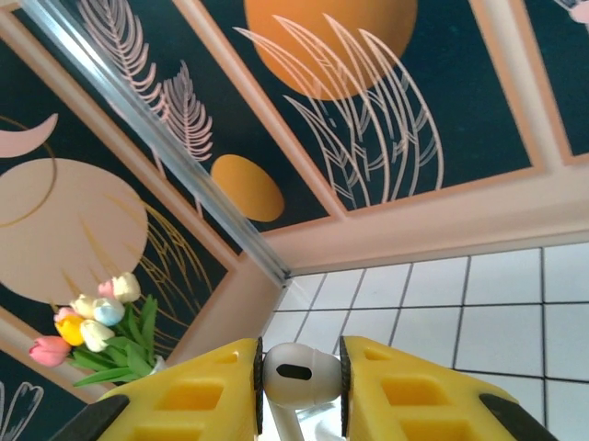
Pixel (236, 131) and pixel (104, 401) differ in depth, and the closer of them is pixel (104, 401).
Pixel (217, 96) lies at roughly 63.2 cm from the camera.
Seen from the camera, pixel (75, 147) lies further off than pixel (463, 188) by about 8.9 cm.
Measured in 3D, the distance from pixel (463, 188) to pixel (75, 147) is 66.1 cm.
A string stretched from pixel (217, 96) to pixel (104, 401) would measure 63.2 cm.
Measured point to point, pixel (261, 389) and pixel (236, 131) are 62.6 cm apart.
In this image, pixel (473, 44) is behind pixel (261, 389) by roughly 32.8 cm.
